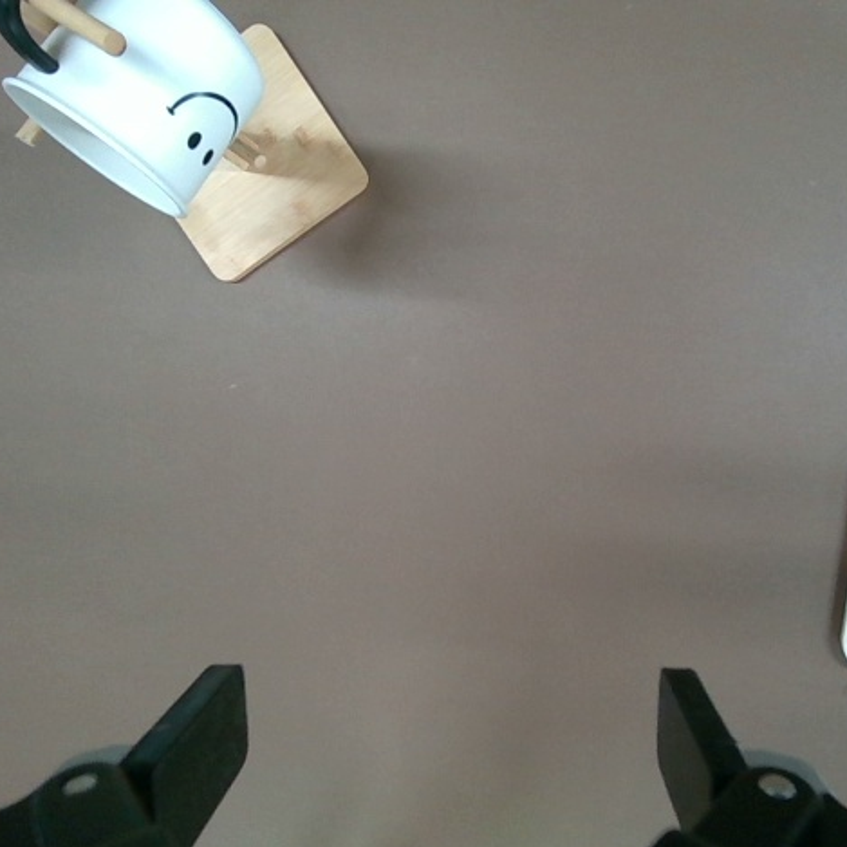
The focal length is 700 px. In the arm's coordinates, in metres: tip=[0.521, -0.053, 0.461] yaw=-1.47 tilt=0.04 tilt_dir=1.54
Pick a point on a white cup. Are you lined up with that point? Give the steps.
White cup: pixel (152, 116)
Spot straight below the gripper: (505, 467)
Gap right in the image ≈ -0.155 m
Gap up in the image ≈ 0.205 m
Image right, in the arm's axes = (cos(yaw), sin(yaw)) = (cos(-1.47), sin(-1.47)) = (0.101, -0.995)
Image up, in the arm's axes = (-sin(yaw), cos(yaw)) = (0.995, 0.101)
Move = gap right × image right + gap up × image up = -0.155 × (0.101, -0.995) + 0.205 × (0.995, 0.101) = (0.188, 0.175) m
Goal = tip + move = (0.521, -0.053) + (0.188, 0.175) = (0.709, 0.122) m
Distance to move = √(0.188² + 0.175²) = 0.257 m
Lined up (within 0.02 m)? 0.257 ≥ 0.02, so no
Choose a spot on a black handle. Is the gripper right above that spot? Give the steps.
Black handle: pixel (11, 37)
Spot straight below the gripper: (505, 467)
Gap right in the image ≈ -0.199 m
Gap up in the image ≈ 0.228 m
Image right, in the arm's axes = (cos(yaw), sin(yaw)) = (cos(-1.47), sin(-1.47)) = (0.101, -0.995)
Image up, in the arm's axes = (-sin(yaw), cos(yaw)) = (0.995, 0.101)
Move = gap right × image right + gap up × image up = -0.199 × (0.101, -0.995) + 0.228 × (0.995, 0.101) = (0.207, 0.221) m
Goal = tip + move = (0.521, -0.053) + (0.207, 0.221) = (0.728, 0.168) m
Distance to move = √(0.207² + 0.221²) = 0.303 m
Lined up (within 0.02 m)? 0.303 ≥ 0.02, so no
